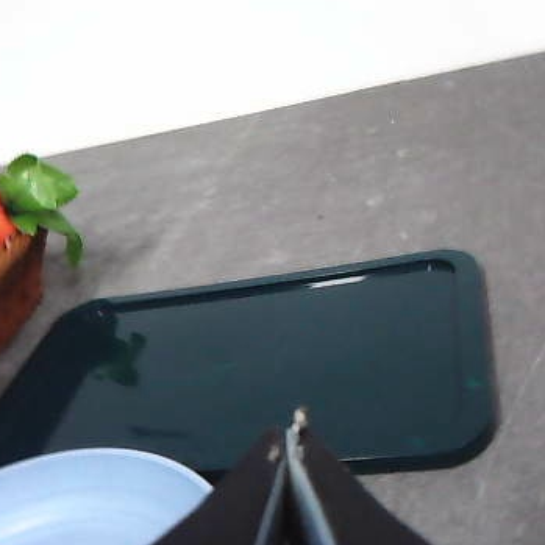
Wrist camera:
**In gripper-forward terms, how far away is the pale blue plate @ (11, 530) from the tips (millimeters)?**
151 millimeters.

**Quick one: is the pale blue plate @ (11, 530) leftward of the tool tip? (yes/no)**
Yes.

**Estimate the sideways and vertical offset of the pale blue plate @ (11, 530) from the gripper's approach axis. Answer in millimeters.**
Left 122 millimeters, down 131 millimeters.

